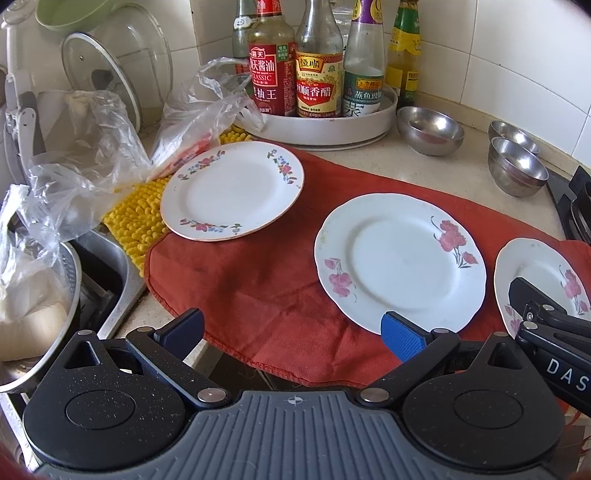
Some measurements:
Q: Guess how far pixel x=448, y=284 is from the lens. (in centimeters)
A: About 23.1 centimeters.
Q: Which is nearer to us in this shot, pixel x=316, y=39 or pixel x=227, y=368?
A: Pixel x=227, y=368.
Q: distance from pixel x=448, y=284 to pixel x=246, y=364? (in centimeters)
A: About 19.5 centimeters.
Q: Where along the depth axis is pixel x=246, y=364, counting from the camera? (in centimeters)
A: About 20.5 centimeters.
